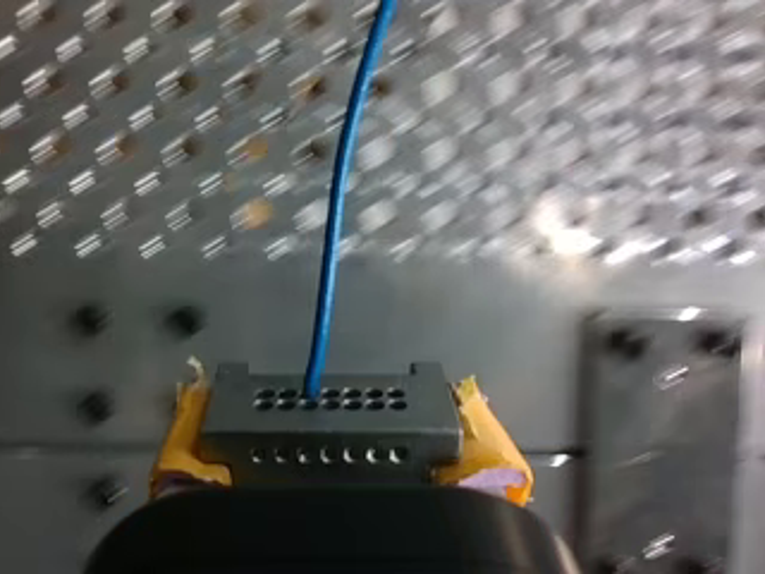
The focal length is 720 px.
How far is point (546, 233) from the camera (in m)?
0.226
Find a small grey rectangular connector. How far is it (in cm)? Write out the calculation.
Pixel: (366, 436)
Opposite edges: (204, 424), (457, 424)
Span in the image = 457 - 204 = 253 px
Physical span ≈ 4.1 cm
Depth = focal length × physical span / span in the image = 720 × 4.1 / 253 = 11.7 cm
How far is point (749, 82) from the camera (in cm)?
21.9
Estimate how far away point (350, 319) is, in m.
0.231
